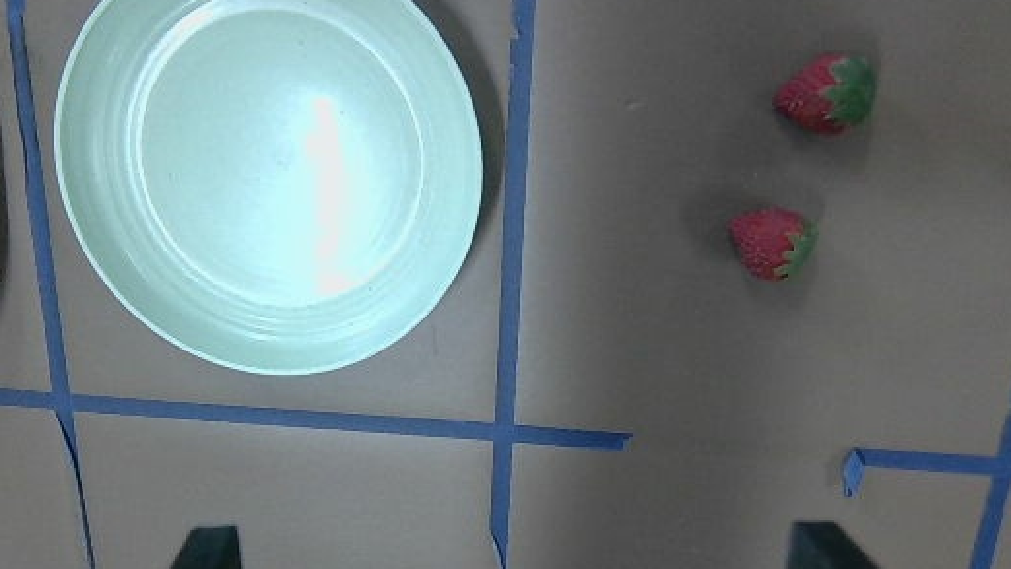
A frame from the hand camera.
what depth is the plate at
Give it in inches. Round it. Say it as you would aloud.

Seventeen inches

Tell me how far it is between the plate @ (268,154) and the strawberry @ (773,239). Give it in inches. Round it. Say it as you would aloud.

Nine inches

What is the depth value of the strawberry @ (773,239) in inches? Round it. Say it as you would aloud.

Fifteen inches

